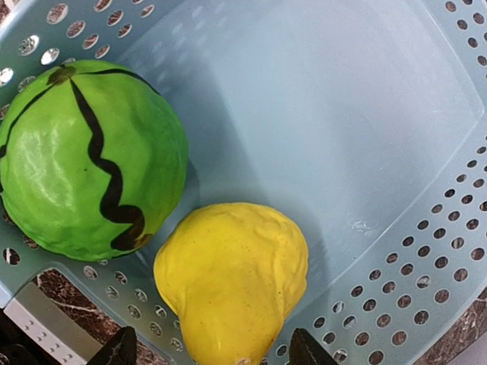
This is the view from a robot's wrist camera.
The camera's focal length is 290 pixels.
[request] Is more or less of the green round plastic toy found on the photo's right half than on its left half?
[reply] less
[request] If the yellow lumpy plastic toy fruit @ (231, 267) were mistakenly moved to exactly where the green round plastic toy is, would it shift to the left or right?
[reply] left
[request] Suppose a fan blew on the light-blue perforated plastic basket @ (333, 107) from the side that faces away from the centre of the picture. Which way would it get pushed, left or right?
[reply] left
